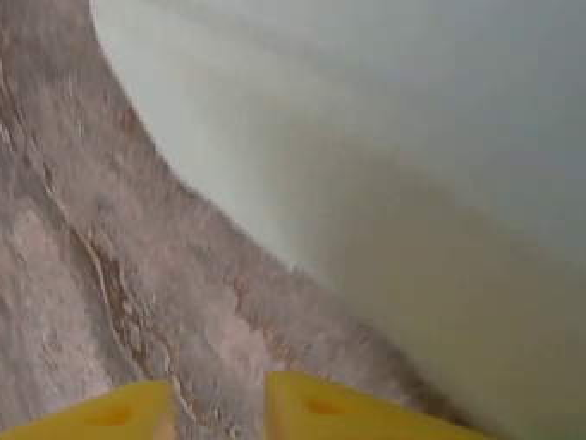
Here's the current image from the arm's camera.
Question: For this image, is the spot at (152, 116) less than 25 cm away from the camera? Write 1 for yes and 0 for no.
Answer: 1

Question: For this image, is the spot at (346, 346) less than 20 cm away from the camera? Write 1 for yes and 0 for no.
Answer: 1

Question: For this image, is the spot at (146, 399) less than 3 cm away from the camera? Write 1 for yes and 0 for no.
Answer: 0

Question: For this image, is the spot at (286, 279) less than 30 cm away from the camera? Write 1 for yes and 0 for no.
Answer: 1

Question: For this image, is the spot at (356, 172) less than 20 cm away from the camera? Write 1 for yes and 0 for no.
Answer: 1

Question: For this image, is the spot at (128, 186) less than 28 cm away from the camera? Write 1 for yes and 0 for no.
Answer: 1

